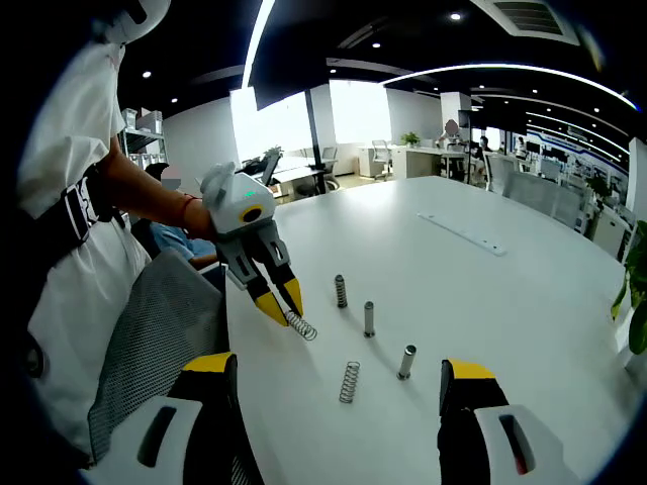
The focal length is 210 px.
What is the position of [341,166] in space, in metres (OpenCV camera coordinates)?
(0.181, -2.167, 4.650)

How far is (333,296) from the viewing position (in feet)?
1.19

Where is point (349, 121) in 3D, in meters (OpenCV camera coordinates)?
(0.361, -3.138, 4.154)

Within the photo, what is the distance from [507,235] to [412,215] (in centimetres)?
31.2

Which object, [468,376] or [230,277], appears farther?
[230,277]

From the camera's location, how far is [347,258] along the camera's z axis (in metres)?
0.46

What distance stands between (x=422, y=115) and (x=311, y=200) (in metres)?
5.79

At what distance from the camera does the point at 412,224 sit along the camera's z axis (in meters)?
0.57

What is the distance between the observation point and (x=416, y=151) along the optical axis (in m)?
3.26

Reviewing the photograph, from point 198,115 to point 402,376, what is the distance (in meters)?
4.80

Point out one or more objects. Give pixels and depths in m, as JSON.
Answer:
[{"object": "loose spring", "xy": [349, 380], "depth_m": 0.229}]

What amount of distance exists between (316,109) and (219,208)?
15.816 ft

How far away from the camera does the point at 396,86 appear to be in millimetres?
3978

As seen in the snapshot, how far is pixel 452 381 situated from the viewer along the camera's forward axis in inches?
4.03

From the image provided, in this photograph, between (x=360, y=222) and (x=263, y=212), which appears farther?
(x=360, y=222)

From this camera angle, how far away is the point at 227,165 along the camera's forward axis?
0.20 m

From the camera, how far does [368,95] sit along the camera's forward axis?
3.96 meters

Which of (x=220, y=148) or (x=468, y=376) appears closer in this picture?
(x=468, y=376)
